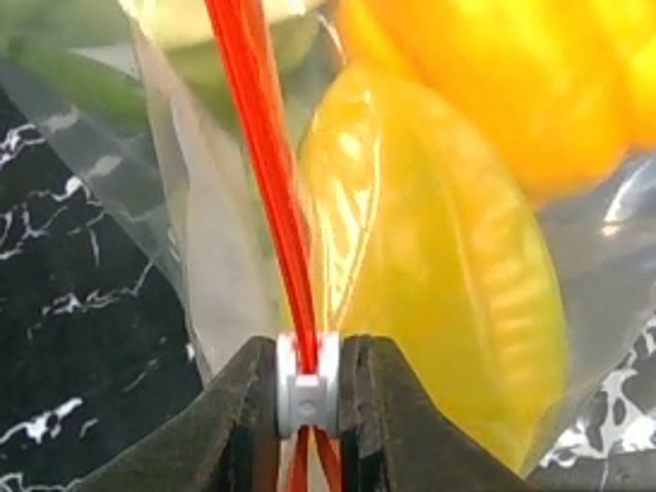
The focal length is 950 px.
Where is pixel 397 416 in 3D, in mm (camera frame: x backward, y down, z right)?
(-104, 19, 8)

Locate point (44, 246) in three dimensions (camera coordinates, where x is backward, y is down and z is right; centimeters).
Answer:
(-42.4, 0.0, -12.5)

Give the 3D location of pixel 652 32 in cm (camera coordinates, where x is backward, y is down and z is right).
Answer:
(-22.0, -5.1, 7.7)

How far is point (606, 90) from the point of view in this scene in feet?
0.70

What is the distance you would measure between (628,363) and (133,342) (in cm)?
20.0

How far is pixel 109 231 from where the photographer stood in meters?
0.42

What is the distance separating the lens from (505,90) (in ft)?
0.69

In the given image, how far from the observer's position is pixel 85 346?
0.41 m

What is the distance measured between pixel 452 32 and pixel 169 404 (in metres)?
0.23

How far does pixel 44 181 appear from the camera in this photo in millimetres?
434

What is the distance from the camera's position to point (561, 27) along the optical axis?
21.0 cm

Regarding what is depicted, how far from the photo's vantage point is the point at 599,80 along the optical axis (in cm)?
21.3

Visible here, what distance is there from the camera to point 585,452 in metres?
0.34

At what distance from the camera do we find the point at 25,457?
398mm
